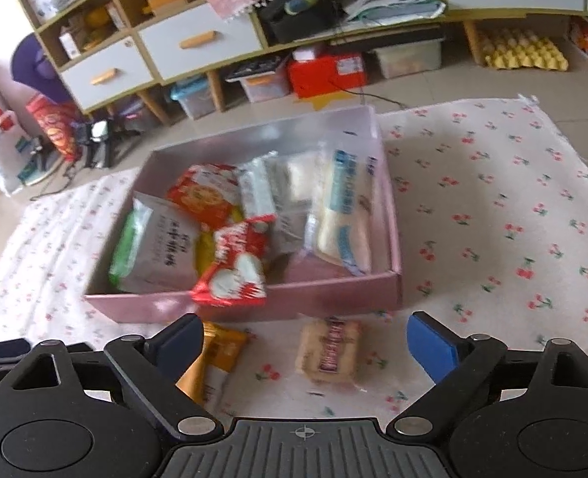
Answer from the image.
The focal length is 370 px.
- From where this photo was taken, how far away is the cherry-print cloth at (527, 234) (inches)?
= 9.3
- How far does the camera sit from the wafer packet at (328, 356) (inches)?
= 8.4
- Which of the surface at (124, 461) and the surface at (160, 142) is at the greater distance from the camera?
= surface at (160, 142)
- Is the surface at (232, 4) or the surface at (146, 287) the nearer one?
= surface at (146, 287)
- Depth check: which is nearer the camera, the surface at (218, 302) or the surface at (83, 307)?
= surface at (218, 302)
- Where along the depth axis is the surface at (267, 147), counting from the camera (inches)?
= 14.8
